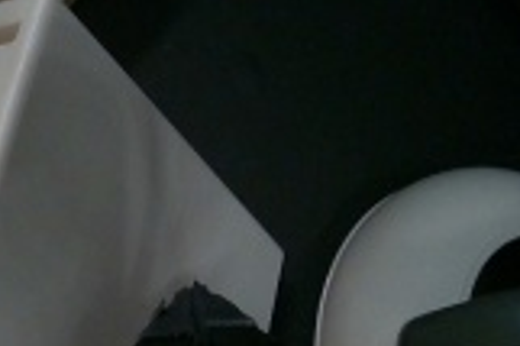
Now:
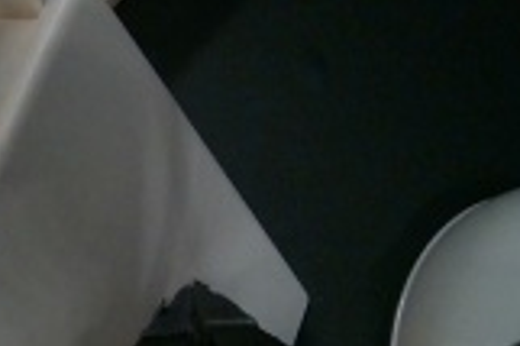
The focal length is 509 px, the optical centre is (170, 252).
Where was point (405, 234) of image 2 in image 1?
[334, 227]
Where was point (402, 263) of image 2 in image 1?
[331, 254]
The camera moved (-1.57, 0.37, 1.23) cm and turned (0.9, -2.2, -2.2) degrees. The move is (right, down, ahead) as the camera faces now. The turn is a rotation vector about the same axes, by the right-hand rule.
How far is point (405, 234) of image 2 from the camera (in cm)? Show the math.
Match in image 1: (334, 227)
Lens distortion: small, but non-square pixels can throw off triangulation
Depth by eye: about 20.5 cm
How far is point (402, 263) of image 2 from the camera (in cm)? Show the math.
Match in image 1: (331, 254)
Lens distortion: small
Corrected for the turn = (331, 254) rotated by (-0.9, 2.2, 2.2) degrees = (352, 269)
Parallax in x = 352 - 402 = -50 px
Pixels from centre = 352 - 170 = 182 px
Depth = (focal length * move right - pixels from centre * move ahead) / parallax = (509 * (-1.57) - 182 * 1.23) / (-50) = (-799.13 - 223.86) / (-50) = -1022.99 / (-50) = 20.5 cm
